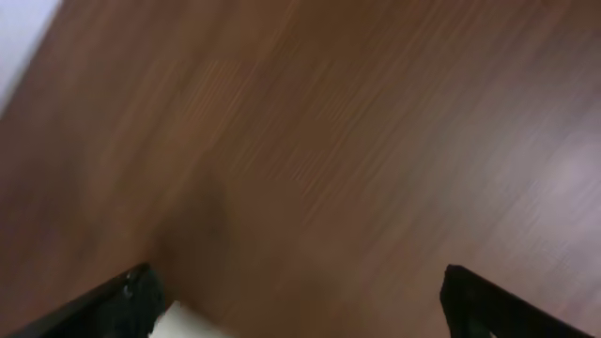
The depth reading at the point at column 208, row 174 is 210 mm.
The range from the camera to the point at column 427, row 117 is 194 mm.
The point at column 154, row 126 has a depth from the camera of 211 mm.
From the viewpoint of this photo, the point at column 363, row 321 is 205 mm away.
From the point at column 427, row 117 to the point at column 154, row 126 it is 184 mm.
